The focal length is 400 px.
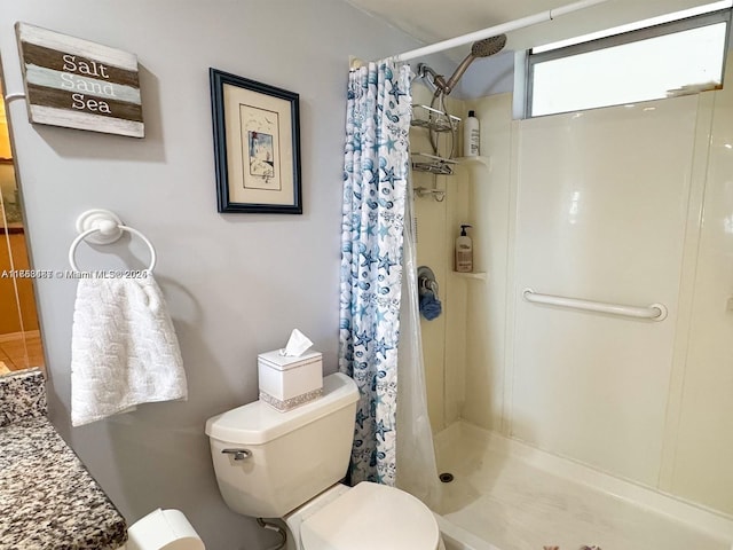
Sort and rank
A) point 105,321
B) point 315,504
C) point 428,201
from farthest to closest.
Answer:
1. point 428,201
2. point 315,504
3. point 105,321

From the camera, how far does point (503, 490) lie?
199cm

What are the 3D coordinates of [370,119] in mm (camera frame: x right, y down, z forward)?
(15, -576, 1479)

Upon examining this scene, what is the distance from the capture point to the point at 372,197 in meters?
1.52

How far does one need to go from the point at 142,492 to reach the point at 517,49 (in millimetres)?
2311

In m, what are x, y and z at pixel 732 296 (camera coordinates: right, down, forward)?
(1.44, 0.08, 1.57)

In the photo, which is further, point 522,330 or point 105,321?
point 522,330

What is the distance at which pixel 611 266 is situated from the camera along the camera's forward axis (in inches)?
72.1

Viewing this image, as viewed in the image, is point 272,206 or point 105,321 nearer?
point 105,321

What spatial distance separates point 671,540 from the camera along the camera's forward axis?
167 cm

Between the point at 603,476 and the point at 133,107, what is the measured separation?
244 centimetres

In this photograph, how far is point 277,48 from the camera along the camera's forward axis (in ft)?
4.38

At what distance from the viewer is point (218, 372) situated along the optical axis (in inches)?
50.3

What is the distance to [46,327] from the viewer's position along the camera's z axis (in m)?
0.96

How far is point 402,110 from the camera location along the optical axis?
147 centimetres

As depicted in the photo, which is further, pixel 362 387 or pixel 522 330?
pixel 522 330

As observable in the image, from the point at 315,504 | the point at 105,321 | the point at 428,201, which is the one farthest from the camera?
the point at 428,201

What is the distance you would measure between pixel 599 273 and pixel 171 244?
1.81 m

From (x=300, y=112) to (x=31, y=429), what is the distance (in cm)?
118

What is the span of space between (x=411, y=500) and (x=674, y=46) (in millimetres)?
2111

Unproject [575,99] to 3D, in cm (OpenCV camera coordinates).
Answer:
(101, -85, 193)

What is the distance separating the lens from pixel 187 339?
1195mm

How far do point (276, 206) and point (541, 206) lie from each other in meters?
1.35
